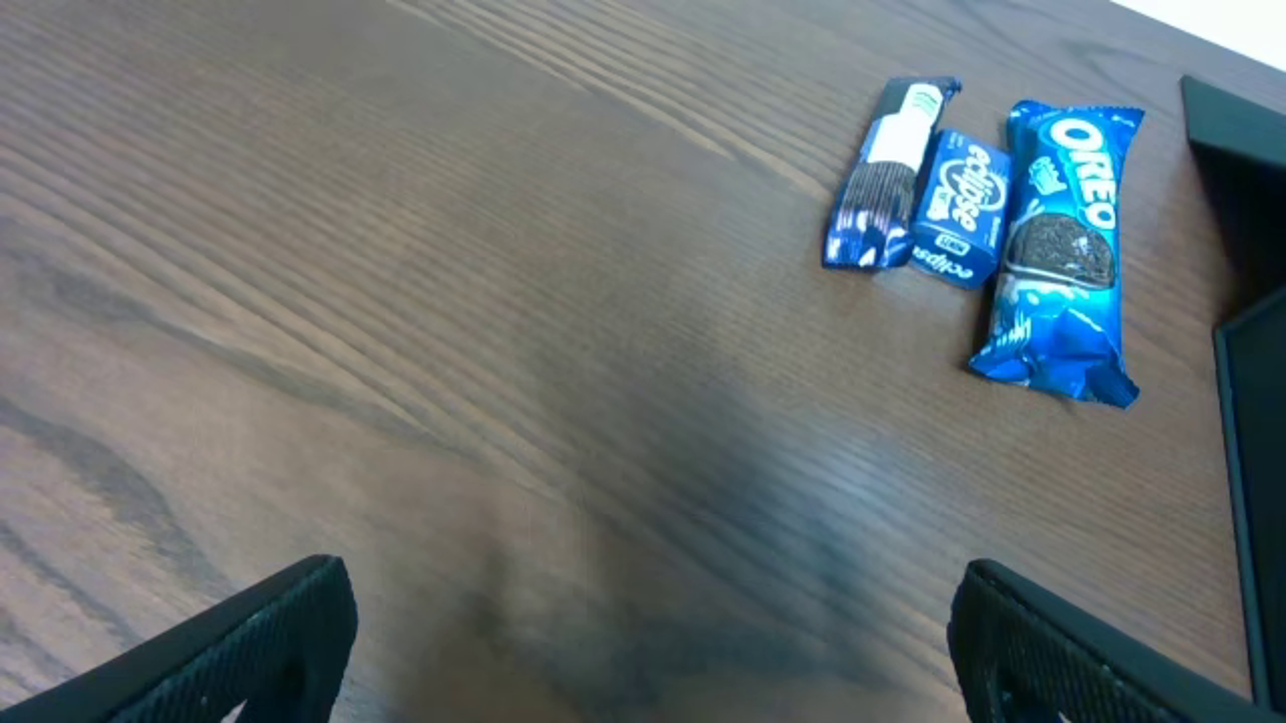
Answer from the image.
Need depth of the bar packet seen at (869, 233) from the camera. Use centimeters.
Estimated at 25.8 centimeters.

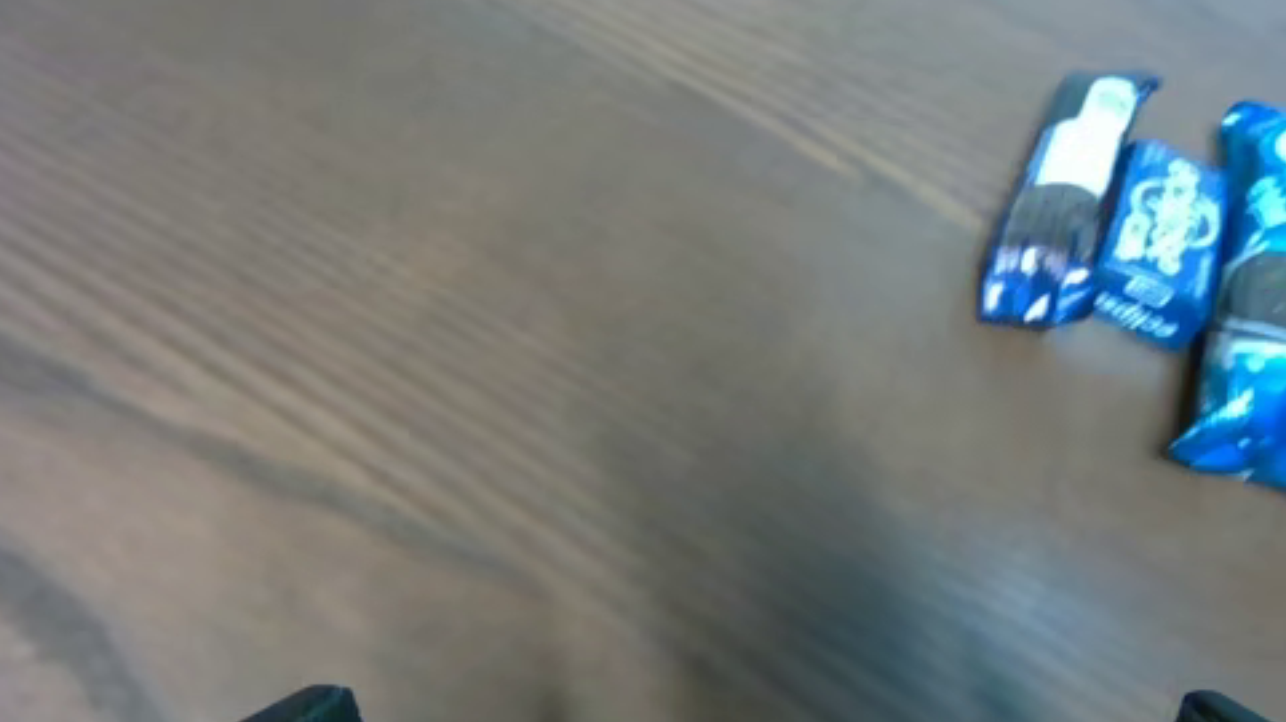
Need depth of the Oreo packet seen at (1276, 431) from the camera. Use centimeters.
Estimated at 23.3 centimeters.

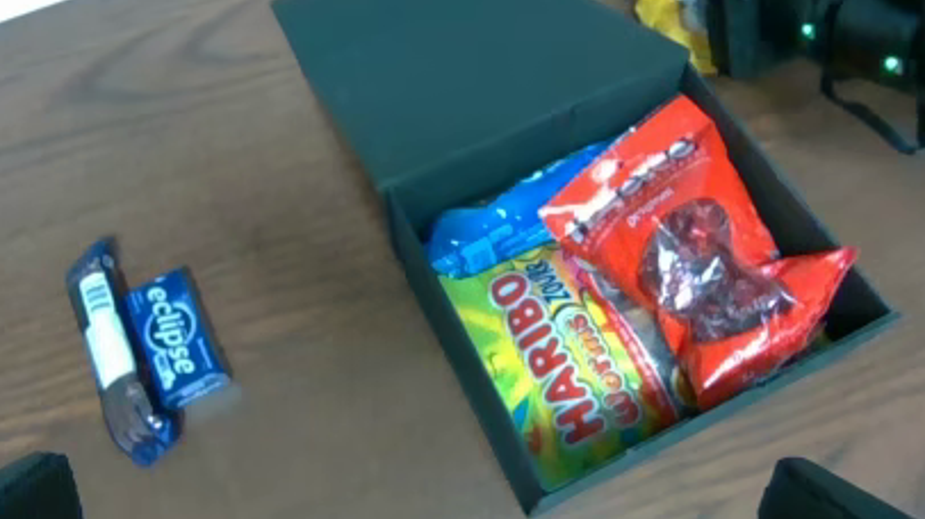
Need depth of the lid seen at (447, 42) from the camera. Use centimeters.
Estimated at 52.6 centimeters.

